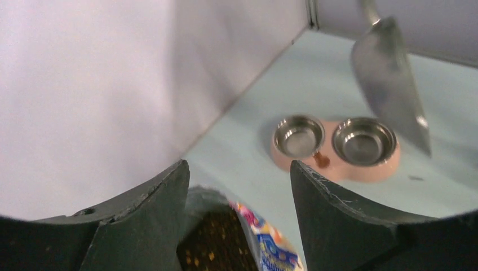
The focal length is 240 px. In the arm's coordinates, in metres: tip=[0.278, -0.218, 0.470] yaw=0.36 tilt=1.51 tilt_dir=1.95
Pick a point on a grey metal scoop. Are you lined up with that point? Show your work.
Grey metal scoop: pixel (382, 70)
Spot straight below the gripper: (316, 265)
Gap right in the picture ≈ 0.116 m
Gap up in the picture ≈ 0.092 m
Picture right, in the arm's axes = (cos(yaw), sin(yaw)) = (cos(0.36), sin(0.36)) = (0.936, 0.352)
Picture up, in the arm's axes = (-sin(yaw), cos(yaw)) = (-0.352, 0.936)
Move = gap right × picture right + gap up × picture up = 0.116 × (0.936, 0.352) + 0.092 × (-0.352, 0.936) = (0.076, 0.127) m
New position = tip + move = (0.278, -0.218) + (0.076, 0.127) = (0.354, -0.091) m
Length of the move = √(0.076² + 0.127²) = 0.148 m
Lined up (within 0.02 m)? 0.148 ≥ 0.02, so no
